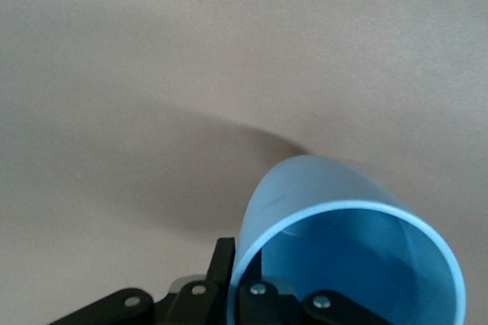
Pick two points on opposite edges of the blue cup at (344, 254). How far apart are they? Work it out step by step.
Actual size ≈ 6.9 cm
Opposite edges: (236, 253), (453, 256)
Size in the image = √((453 − 236)² + (256 − 253)²) = 217 px
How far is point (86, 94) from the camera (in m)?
0.216
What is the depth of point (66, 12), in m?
0.205
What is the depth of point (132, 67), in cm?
21.3
